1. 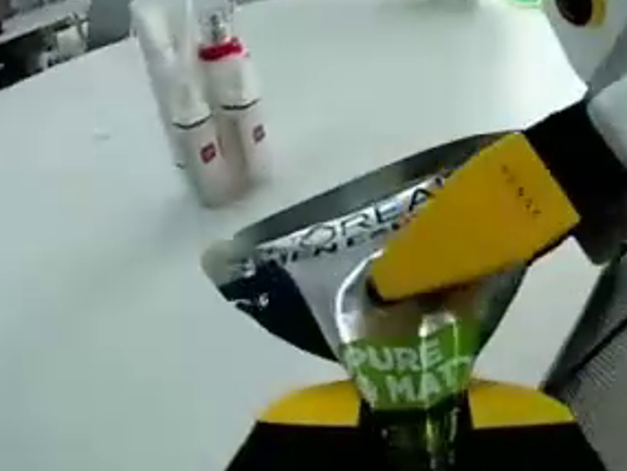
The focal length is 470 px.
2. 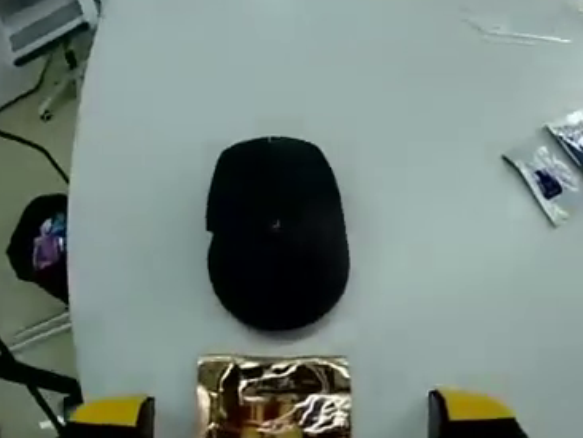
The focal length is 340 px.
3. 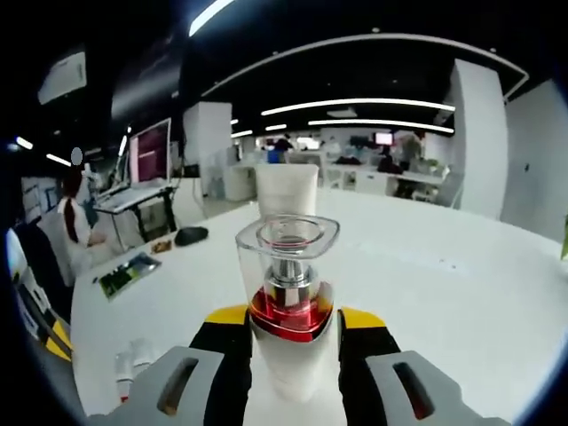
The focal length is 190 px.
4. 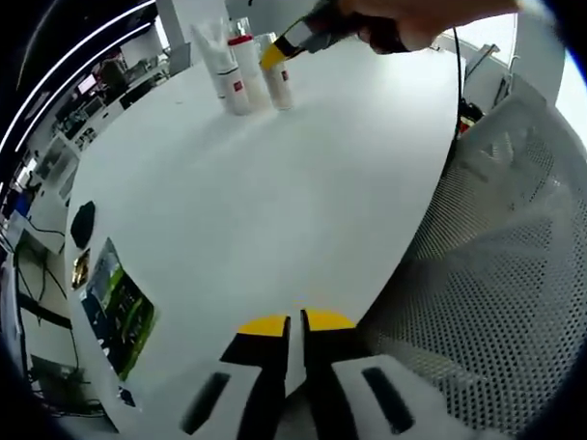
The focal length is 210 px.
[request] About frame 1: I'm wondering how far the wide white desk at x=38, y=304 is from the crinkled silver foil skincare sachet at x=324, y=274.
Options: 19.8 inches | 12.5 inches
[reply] 12.5 inches
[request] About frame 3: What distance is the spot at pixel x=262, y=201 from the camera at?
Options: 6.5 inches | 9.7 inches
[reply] 6.5 inches
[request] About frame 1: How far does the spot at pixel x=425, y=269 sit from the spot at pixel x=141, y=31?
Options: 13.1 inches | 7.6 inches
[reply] 13.1 inches
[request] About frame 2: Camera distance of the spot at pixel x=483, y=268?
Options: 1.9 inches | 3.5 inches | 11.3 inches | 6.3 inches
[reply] 6.3 inches
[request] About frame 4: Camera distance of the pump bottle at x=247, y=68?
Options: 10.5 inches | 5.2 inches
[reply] 10.5 inches
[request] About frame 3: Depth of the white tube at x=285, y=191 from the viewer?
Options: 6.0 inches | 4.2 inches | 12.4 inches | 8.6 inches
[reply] 6.0 inches
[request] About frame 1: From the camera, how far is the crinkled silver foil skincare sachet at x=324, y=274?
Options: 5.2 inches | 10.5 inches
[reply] 5.2 inches
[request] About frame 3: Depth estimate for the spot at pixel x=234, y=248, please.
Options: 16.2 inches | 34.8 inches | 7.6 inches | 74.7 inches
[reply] 16.2 inches
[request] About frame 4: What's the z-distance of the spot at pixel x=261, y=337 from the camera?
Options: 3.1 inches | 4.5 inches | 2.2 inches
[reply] 3.1 inches
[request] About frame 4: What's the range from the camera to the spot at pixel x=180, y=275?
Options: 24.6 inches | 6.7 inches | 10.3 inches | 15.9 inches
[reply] 6.7 inches
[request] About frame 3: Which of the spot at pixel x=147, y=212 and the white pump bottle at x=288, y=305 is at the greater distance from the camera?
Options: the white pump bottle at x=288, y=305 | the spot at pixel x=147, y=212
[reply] the spot at pixel x=147, y=212
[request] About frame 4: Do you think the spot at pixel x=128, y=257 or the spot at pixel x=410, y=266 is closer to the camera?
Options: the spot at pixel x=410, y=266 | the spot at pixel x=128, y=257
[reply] the spot at pixel x=410, y=266
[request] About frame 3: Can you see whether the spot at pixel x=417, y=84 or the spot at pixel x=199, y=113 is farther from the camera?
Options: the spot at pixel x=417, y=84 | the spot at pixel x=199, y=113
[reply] the spot at pixel x=199, y=113
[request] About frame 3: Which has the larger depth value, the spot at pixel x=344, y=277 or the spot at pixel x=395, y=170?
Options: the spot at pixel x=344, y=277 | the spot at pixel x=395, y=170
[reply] the spot at pixel x=395, y=170
